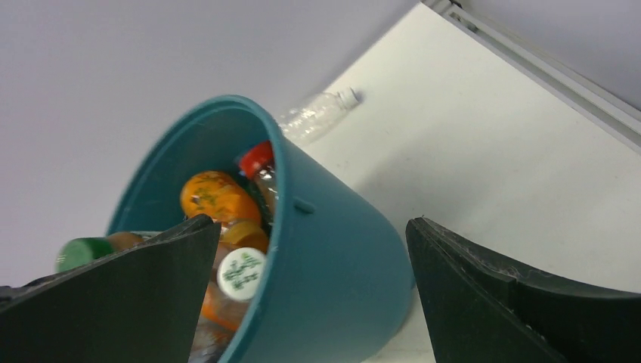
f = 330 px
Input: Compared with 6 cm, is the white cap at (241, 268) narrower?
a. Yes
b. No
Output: a
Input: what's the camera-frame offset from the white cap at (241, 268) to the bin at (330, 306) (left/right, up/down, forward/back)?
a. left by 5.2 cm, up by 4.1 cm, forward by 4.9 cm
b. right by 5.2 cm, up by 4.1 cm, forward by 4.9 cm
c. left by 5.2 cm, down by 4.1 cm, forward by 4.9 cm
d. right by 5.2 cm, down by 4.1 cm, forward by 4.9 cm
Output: d
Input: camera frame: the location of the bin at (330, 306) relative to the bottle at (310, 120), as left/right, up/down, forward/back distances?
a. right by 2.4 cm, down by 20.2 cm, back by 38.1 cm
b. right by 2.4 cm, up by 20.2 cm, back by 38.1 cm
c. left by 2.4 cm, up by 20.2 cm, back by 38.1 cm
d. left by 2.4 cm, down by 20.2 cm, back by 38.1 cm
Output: a
